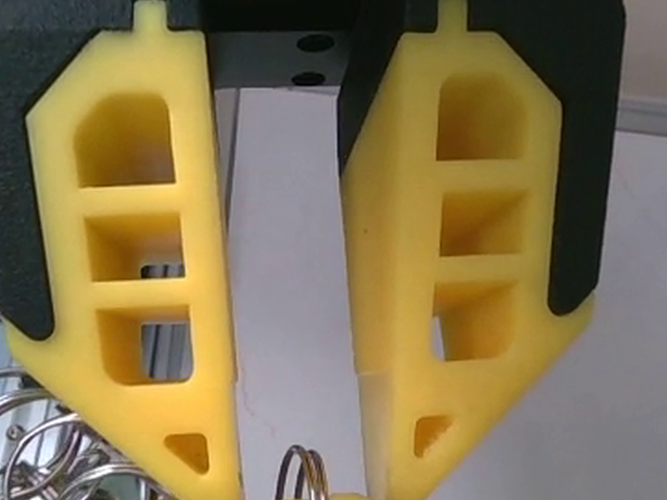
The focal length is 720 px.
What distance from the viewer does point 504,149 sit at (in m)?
0.089

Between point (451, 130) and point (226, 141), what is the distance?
529 mm

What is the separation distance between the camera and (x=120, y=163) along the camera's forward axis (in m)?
0.089

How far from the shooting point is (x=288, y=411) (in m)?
0.478

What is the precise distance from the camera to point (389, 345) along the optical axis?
91mm

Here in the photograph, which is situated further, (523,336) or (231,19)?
(231,19)

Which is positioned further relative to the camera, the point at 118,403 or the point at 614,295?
the point at 614,295

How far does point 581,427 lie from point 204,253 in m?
0.485

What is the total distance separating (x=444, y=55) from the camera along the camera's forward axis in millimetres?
83

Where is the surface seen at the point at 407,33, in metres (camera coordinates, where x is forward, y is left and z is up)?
(0.082, -0.008, 0.024)

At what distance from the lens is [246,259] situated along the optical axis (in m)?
0.543

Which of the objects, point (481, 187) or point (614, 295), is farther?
point (614, 295)

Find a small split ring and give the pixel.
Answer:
(303, 469)

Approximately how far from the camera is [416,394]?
8.9 cm

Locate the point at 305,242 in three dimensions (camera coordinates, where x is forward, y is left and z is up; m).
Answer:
(0.561, 0.022, 0.005)

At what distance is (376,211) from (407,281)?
0.015 meters

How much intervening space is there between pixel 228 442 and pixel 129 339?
1.8 centimetres

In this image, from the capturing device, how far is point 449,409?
0.090 m
